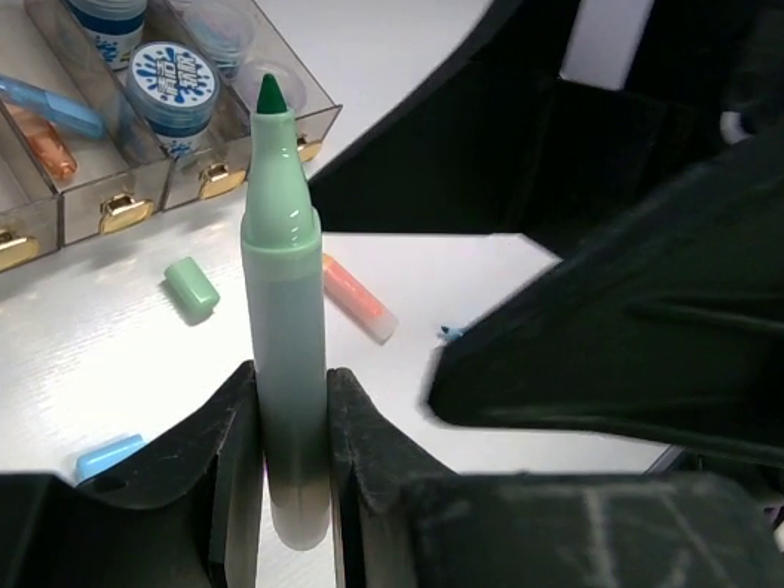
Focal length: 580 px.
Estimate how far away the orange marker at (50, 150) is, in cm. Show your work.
True size ≈ 5.5 cm
Endpoints: (22, 109), (69, 177)
Size in the image = √((69 − 22)² + (177 − 109)²) = 83 px
Depth = focal length × true size ÷ size in the image = 580 × 5.5 ÷ 83 = 38.4 cm
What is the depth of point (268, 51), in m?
0.49
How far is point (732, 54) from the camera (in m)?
0.14
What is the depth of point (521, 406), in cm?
9.6
